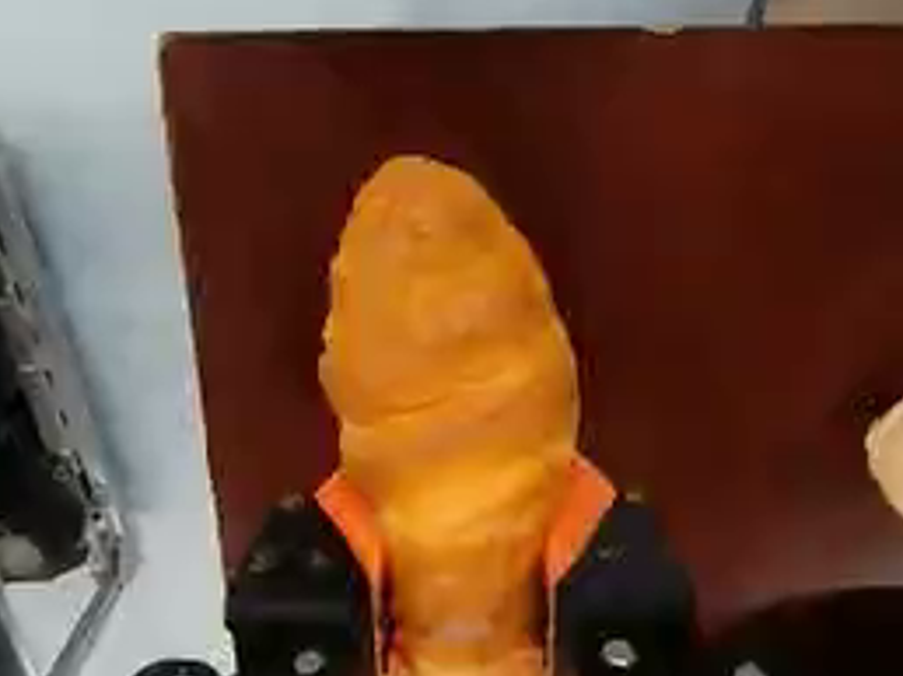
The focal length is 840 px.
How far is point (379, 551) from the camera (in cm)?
15.4
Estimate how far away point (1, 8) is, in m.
0.860
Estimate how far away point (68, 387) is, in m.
0.973
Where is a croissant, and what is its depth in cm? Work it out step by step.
Position in the image: (449, 330)
Edges: (341, 458), (572, 458)
Span in pixels = 572 - 341 = 231 px
True span ≈ 4.3 cm
Distance from the camera = focal length * true span / span in pixels = 840 * 4.3 / 231 = 15.6 cm
